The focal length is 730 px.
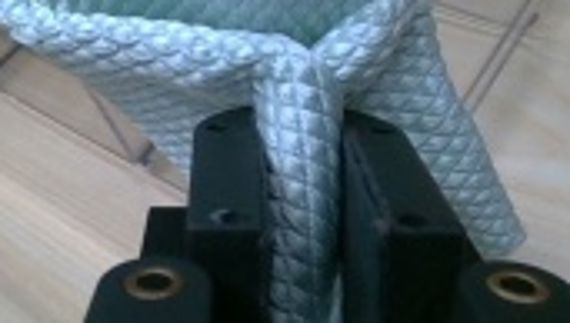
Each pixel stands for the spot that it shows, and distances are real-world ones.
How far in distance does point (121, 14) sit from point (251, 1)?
20 mm

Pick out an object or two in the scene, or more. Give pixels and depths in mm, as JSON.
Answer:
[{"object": "cloth", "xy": [248, 48], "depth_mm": 96}]

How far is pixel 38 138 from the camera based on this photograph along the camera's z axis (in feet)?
0.777

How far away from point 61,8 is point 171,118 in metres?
0.025

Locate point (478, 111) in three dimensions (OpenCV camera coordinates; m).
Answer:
(0.054, -0.015, 0.212)

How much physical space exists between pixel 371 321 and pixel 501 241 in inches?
2.19

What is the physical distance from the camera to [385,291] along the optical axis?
0.240 ft

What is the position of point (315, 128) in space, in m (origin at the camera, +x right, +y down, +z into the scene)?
(0.004, -0.004, 0.092)

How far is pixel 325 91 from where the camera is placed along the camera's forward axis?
0.308ft

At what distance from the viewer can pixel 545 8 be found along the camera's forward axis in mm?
231

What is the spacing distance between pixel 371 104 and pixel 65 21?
4.5cm

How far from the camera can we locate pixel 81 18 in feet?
0.330

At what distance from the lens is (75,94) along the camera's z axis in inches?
9.66

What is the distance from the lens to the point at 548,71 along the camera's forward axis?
21.6 cm

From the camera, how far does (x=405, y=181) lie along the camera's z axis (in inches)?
3.20

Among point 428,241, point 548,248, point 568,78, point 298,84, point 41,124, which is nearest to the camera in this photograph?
point 428,241

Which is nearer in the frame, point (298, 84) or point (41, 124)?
point (298, 84)

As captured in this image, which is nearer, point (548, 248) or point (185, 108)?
point (185, 108)
